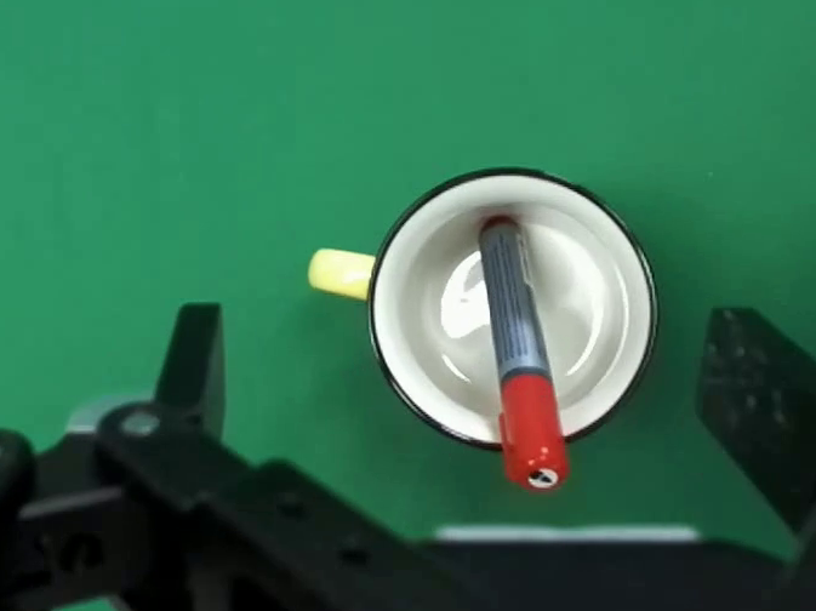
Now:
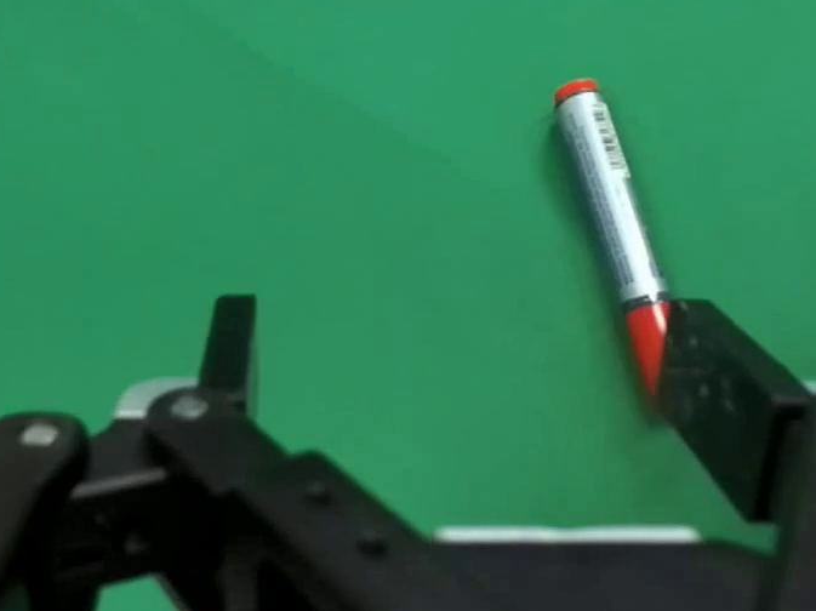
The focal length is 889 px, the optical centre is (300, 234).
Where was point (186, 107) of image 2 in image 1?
out of view
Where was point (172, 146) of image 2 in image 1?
out of view
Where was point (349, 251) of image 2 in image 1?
out of view
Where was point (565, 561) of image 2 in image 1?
on the gripper
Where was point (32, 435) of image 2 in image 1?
on the gripper
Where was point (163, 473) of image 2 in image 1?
on the gripper
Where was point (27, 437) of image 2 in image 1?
on the gripper
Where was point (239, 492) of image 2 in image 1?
on the gripper
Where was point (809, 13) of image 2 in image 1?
out of view
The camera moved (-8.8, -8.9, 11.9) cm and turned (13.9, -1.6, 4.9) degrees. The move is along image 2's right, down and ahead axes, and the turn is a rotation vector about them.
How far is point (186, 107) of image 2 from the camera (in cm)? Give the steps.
In image 1: out of view, so can't triangulate
Depth ≈ 41.8 cm
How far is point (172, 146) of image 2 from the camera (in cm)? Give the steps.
In image 1: out of view, so can't triangulate
Depth ≈ 41.3 cm
